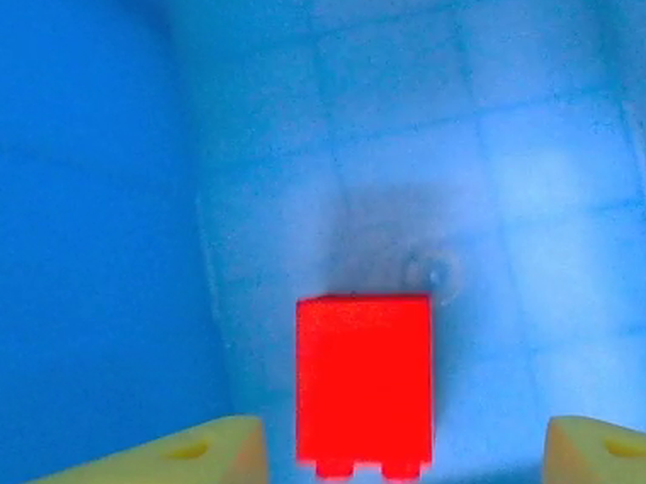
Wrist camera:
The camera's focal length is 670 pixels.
For the red lego at <362, 347> to get to the bin at <563, 63>, it must be dragged across the image to the right.
Looking at the image, the red lego at <362, 347> is positioned relative to the bin at <563, 63> in this vertical direction: down.
